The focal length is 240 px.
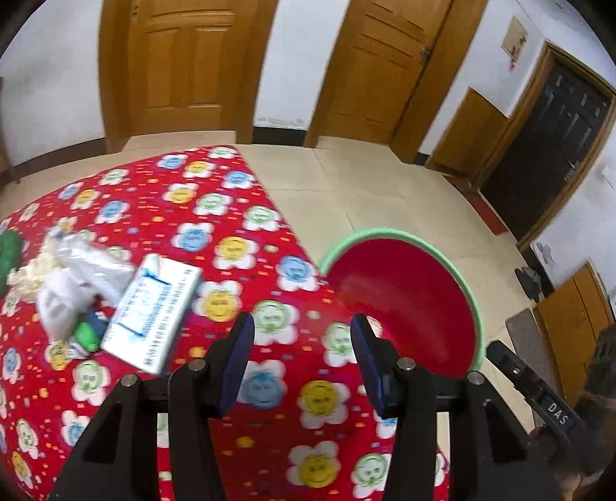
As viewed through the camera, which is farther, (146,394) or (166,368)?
(166,368)

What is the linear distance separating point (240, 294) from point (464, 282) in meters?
0.30

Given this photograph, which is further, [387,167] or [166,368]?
[387,167]

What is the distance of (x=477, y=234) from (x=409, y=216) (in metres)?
0.69

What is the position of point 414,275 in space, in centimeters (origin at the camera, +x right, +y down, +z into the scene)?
(17.0, 3.9, 36.3)

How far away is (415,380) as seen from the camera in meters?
0.07

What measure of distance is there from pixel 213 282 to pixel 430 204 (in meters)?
1.68

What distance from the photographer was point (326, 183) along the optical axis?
132.9 centimetres

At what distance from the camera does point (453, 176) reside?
6.671ft

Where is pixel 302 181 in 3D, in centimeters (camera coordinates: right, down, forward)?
(-3.2, -37.5, 128.3)

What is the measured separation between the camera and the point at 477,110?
1439 millimetres

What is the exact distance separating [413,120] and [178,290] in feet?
6.89

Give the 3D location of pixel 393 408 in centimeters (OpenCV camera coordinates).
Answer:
(2.7, 5.0, 6.1)

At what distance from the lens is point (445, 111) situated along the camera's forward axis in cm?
147.5

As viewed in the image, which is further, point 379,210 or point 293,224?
point 379,210

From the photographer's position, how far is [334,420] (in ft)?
0.46

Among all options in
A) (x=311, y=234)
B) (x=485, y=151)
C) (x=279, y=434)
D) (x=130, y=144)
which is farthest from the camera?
(x=485, y=151)

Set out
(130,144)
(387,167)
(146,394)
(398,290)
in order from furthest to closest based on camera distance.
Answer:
1. (387,167)
2. (130,144)
3. (398,290)
4. (146,394)

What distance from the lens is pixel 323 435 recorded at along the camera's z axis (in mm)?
132

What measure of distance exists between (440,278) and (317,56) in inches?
52.63

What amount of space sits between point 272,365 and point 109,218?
8.94 inches

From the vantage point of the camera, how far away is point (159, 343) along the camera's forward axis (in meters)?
0.13

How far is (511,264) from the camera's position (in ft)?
4.69
